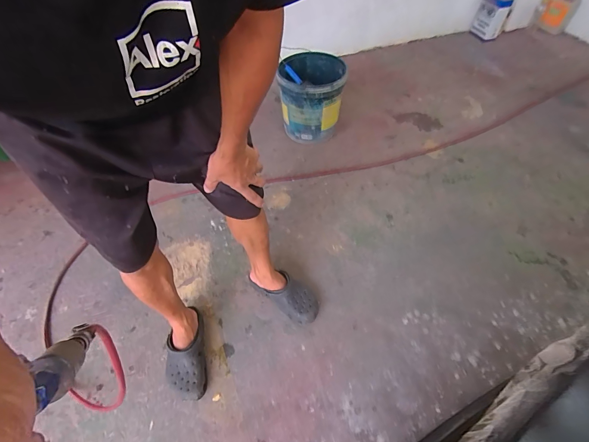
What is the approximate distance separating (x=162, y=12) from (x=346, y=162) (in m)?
1.374

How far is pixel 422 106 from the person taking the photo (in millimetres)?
1876

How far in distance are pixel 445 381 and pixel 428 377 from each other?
0.048 metres

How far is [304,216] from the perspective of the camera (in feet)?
4.356

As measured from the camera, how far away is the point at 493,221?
1.302 m

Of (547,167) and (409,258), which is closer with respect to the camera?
(409,258)

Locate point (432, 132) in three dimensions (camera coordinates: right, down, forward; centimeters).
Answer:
(72.0, -46.2, 167.8)

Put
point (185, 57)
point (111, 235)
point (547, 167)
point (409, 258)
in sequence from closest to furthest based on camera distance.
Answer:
1. point (185, 57)
2. point (111, 235)
3. point (409, 258)
4. point (547, 167)

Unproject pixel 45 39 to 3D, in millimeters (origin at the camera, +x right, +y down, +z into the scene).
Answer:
(-168, -122, 216)

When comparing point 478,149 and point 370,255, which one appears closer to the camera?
point 370,255

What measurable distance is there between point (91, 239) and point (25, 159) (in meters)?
0.167

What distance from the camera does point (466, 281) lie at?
114.5 centimetres

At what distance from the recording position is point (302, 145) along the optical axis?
1.647 m

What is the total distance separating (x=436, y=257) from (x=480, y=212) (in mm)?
326

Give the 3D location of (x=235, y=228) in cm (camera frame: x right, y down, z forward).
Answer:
(-15.3, 2.1, 83.6)

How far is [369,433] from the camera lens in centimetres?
85.9

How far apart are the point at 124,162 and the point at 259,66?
0.285 meters

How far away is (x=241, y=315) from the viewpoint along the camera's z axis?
1.061 metres

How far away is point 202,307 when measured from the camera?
1.069 m

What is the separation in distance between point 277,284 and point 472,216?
0.868 metres

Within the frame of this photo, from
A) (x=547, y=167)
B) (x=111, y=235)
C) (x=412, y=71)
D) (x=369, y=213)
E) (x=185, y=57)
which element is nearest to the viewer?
(x=185, y=57)

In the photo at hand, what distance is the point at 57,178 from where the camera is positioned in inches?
19.97
